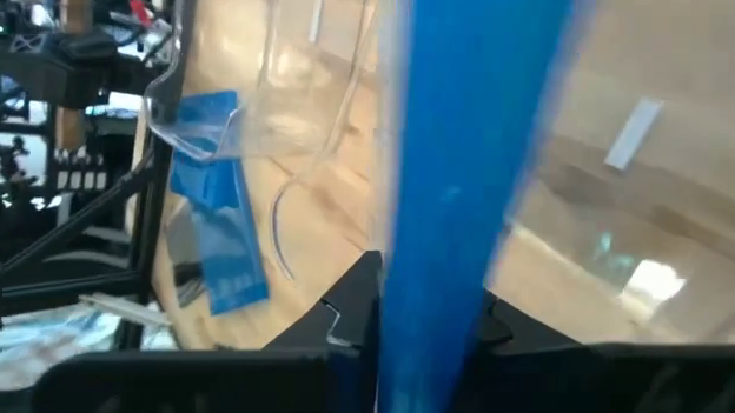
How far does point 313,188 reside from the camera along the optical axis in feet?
1.16

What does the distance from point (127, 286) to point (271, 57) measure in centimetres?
52.3

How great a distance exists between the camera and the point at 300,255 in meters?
0.37

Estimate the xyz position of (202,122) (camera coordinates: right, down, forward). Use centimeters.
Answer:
(-21.6, -10.9, 49.8)

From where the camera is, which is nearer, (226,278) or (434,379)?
(434,379)

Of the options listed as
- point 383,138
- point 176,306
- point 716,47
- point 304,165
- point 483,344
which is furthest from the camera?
point 176,306

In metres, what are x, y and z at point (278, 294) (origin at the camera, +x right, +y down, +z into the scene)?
(-0.093, 0.093, 0.401)

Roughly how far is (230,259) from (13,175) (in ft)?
5.30

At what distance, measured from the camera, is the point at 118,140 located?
5.504ft

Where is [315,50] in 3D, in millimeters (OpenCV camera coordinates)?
(-47, -140, 342)

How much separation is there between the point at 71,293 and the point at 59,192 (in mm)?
1289

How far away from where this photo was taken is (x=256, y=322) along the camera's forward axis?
1.432 feet

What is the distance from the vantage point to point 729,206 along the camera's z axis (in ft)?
0.52

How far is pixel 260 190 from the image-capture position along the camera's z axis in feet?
1.37

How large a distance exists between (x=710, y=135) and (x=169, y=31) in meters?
0.61

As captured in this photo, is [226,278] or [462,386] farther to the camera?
[226,278]

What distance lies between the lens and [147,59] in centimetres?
53.1

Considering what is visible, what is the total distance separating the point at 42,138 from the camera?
1.53 metres

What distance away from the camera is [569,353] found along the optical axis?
0.04 meters

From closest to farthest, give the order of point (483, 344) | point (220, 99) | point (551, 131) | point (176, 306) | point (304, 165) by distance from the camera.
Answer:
1. point (483, 344)
2. point (551, 131)
3. point (304, 165)
4. point (220, 99)
5. point (176, 306)

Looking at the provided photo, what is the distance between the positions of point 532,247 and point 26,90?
23.27 inches

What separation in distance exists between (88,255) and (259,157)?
487 mm
